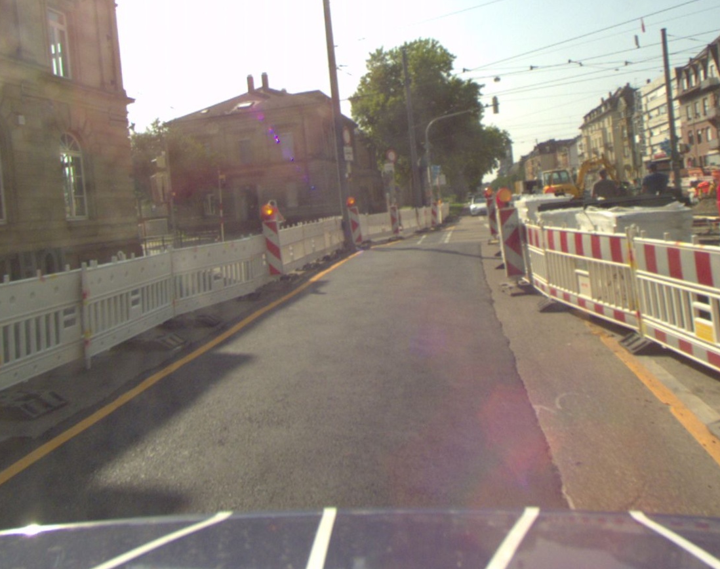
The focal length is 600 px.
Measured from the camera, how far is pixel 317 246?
50.5 ft

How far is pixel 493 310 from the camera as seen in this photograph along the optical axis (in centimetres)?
810

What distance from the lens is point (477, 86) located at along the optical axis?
2189 inches

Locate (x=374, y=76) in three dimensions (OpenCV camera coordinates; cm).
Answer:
(136, -2034, 5639)

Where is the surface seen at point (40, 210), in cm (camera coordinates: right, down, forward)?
(-849, -198, 1529)

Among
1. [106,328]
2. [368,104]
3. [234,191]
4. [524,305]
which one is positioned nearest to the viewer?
[106,328]

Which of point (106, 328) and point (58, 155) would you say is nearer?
point (106, 328)

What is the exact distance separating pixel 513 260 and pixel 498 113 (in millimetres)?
23871

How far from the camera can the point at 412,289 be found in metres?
9.35

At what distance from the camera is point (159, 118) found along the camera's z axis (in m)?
41.6

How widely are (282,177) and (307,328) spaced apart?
134ft

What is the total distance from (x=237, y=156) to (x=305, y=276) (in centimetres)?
3692

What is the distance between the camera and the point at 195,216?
4931 centimetres

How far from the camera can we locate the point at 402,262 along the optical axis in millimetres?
12925

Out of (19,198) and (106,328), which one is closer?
(106,328)

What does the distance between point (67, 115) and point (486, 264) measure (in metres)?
13.2

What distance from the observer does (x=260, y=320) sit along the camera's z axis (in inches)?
330

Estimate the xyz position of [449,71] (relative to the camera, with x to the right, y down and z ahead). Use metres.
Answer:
(8.91, -21.46, 58.28)

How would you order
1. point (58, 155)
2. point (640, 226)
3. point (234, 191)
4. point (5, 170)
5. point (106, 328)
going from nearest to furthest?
point (640, 226), point (106, 328), point (5, 170), point (58, 155), point (234, 191)

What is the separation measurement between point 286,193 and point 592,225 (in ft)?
141

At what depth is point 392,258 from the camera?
1369cm

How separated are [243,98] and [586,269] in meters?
48.8
